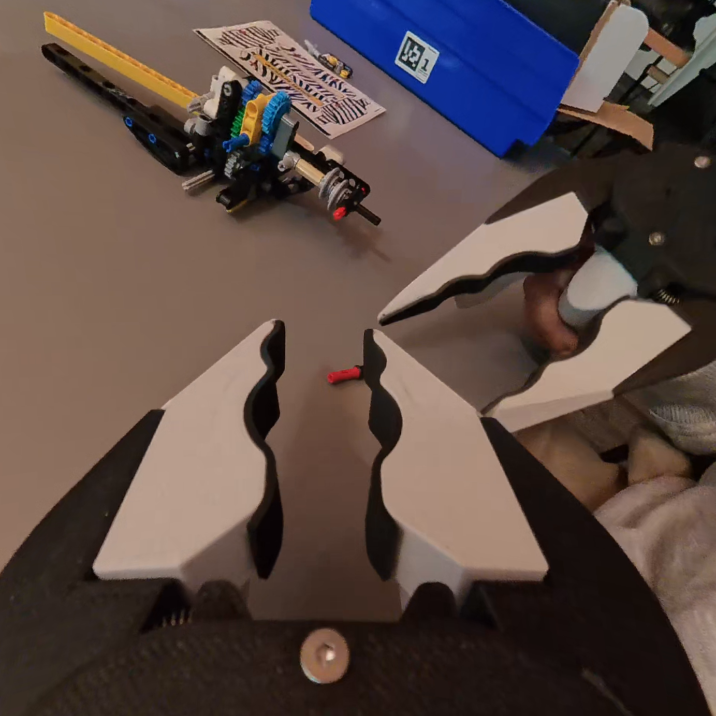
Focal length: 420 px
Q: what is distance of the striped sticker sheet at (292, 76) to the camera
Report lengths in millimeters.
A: approx. 374 millimeters
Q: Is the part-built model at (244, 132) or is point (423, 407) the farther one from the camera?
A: the part-built model at (244, 132)
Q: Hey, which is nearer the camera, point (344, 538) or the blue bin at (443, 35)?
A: point (344, 538)
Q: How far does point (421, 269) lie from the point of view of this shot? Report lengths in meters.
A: approx. 0.295 meters
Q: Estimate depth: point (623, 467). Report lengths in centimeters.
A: approx. 28.1 centimeters
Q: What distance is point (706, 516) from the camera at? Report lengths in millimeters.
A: approx. 204 millimeters
